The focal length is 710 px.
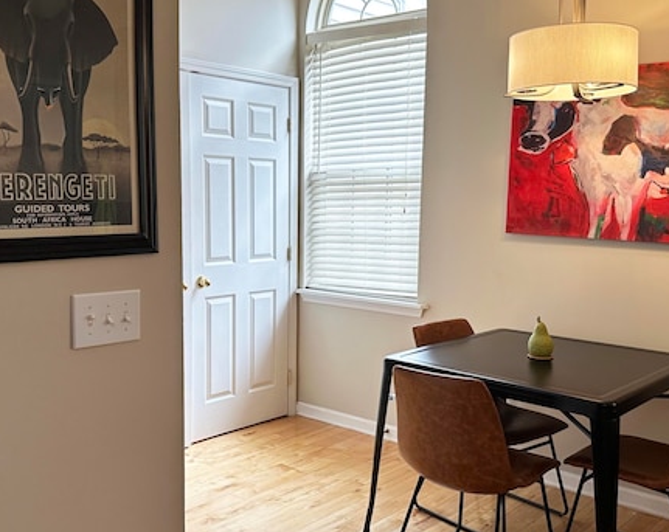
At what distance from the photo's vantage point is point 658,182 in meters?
2.93

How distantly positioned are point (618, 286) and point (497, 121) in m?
0.99

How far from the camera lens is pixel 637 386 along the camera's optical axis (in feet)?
7.94

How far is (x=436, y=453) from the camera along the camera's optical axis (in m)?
2.44

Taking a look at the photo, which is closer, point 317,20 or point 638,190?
point 638,190

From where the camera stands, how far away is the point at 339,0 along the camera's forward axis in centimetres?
421

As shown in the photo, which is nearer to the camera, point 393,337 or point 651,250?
point 651,250

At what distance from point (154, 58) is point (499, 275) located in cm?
227

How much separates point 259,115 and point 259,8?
1.99 ft

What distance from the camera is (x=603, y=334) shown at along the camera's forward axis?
10.4 ft

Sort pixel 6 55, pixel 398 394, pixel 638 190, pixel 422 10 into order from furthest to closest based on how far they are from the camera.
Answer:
pixel 422 10 > pixel 638 190 > pixel 398 394 > pixel 6 55

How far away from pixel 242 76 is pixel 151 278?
2493mm

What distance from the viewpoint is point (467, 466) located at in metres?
2.38

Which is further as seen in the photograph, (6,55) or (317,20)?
(317,20)

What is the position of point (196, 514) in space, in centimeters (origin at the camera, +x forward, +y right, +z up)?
(315, -60, -108)

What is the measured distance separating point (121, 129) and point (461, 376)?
1.51 metres

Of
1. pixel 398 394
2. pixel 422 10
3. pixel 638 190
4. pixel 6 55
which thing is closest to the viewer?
pixel 6 55

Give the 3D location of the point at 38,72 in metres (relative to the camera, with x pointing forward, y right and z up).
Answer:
(1.51, -0.61, 0.40)

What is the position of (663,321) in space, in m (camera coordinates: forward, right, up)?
(2.99, 1.43, -0.24)

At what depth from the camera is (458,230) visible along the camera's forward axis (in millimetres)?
3651

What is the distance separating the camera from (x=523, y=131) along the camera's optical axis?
10.9 ft

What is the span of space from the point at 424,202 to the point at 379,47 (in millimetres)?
935

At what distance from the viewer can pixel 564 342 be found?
3146mm
